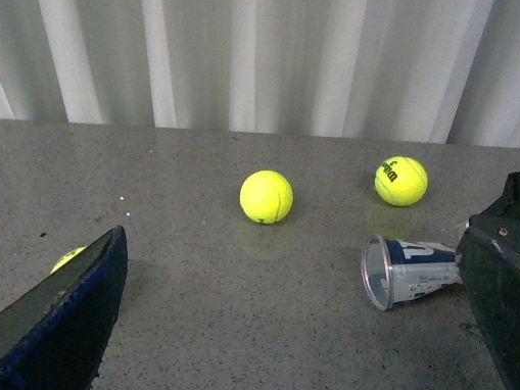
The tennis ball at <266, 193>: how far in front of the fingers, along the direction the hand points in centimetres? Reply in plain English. The along-axis distance from the fingertips to the tennis ball at <266, 193> works out to 33.3 cm.
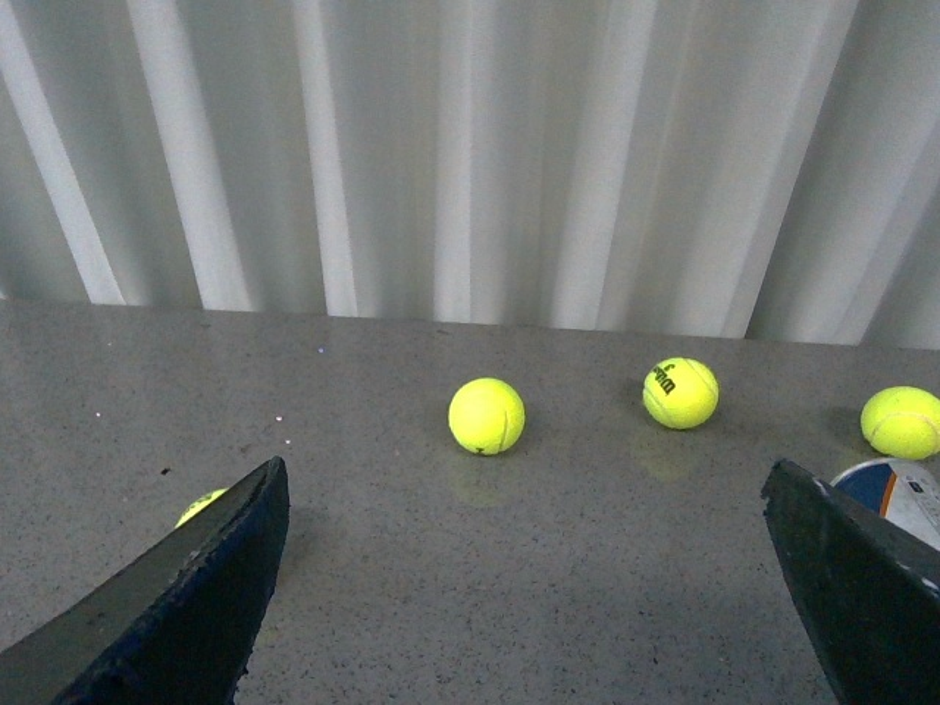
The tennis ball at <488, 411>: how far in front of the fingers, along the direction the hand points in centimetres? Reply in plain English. The along-axis distance from the fingertips to the tennis ball at <488, 411> works out to 33.1 cm.
